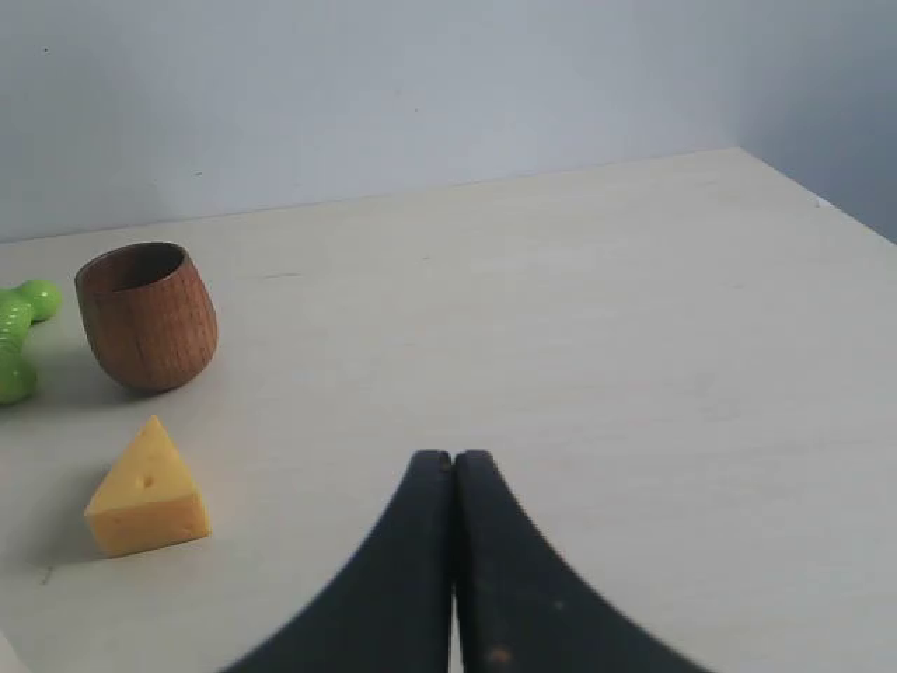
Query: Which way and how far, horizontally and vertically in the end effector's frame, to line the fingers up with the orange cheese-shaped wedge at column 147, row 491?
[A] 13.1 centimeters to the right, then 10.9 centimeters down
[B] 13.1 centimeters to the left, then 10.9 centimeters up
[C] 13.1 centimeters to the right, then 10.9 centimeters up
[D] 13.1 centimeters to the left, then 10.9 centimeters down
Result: [D] 13.1 centimeters to the left, then 10.9 centimeters down
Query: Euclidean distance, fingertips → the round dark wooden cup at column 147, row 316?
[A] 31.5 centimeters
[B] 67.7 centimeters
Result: [A] 31.5 centimeters
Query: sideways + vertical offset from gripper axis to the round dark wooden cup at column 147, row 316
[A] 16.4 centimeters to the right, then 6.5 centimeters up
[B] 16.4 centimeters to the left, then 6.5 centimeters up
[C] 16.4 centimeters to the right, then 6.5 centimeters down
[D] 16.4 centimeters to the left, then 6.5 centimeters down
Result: [D] 16.4 centimeters to the left, then 6.5 centimeters down
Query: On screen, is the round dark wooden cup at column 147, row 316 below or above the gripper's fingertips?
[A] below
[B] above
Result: [B] above
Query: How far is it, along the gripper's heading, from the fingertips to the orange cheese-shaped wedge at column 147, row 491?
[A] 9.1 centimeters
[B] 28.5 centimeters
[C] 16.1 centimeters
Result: [C] 16.1 centimeters
